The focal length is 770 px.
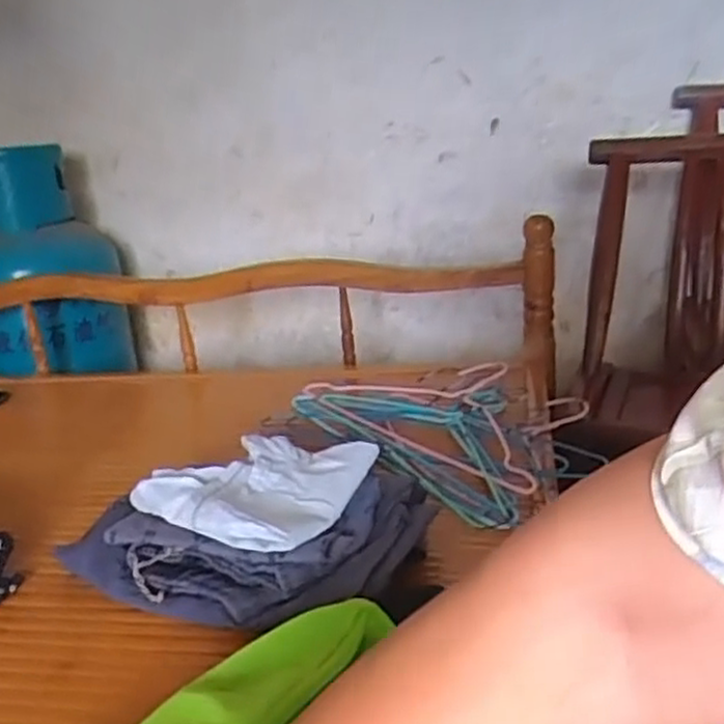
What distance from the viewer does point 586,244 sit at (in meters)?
1.48

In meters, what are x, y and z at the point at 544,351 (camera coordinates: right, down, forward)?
(0.277, -0.017, 1.177)

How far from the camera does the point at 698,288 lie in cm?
134.5

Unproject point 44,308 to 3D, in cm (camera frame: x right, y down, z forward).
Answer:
(-57.7, -9.7, 140.2)

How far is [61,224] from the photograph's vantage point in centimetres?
151.3

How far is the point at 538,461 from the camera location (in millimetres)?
846

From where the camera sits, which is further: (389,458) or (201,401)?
(201,401)

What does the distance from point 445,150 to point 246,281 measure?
0.57 metres

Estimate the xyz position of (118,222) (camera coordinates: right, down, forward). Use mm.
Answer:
(-535, -307, 1702)

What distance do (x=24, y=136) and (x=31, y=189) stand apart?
0.21 meters

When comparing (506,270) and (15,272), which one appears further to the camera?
(15,272)

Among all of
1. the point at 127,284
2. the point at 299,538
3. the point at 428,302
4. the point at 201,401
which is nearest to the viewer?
the point at 299,538

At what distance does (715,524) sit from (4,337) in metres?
1.40

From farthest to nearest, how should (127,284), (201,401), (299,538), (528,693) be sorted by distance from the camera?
(127,284) → (201,401) → (299,538) → (528,693)

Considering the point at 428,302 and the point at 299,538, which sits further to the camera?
the point at 428,302

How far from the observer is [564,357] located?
167.7 centimetres

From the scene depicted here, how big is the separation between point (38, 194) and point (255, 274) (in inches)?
21.56

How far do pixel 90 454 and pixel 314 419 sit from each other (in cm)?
30.0

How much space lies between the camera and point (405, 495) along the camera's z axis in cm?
73.9

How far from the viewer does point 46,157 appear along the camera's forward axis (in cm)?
147.6

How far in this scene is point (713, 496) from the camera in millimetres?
236

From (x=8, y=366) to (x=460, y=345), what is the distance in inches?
37.06

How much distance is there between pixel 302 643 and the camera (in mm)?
537
